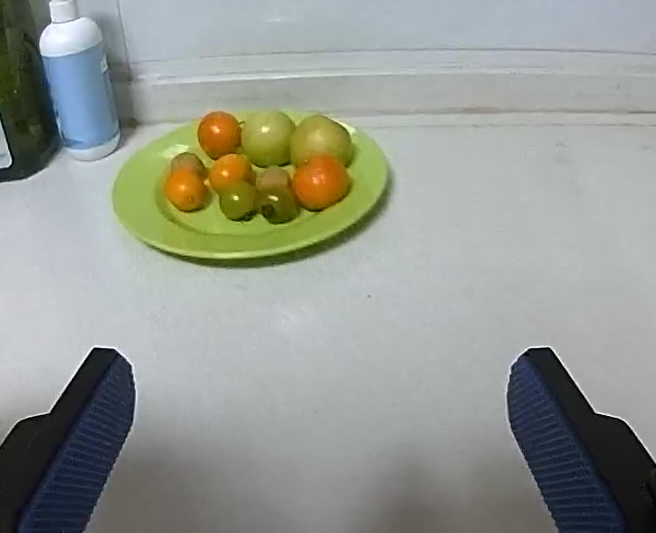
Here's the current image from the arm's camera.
> Estimate depth: the surface at 431,361. Answer in a sentence.
The surface at 431,361 sits about 14.0 inches away.
> 6 inches — is the surface at 572,453 closer than that to the camera?
Yes
> Kindly provide the distance between the surface at 431,361 and the surface at 572,453. Tell me briefly.
Somewhere around 10.5 inches.
> Checking: how far is the surface at 92,189 from the surface at 427,236? Answer in a sentence.
The distance is about 11.6 inches.
> What is the distance between the surface at 653,301 and the surface at 490,267, measured point to point? Tell me briefly.
Roughly 4.7 inches in a straight line.
> So how much further back is the surface at 427,236 than the surface at 653,301, then? Answer in a sentence.
I'd say 2.7 inches.
> Of the surface at 92,189 and the surface at 105,312, is the latter farther from the camera?
No
> Are the camera and the surface at 490,267 less than 11 inches apart?
No
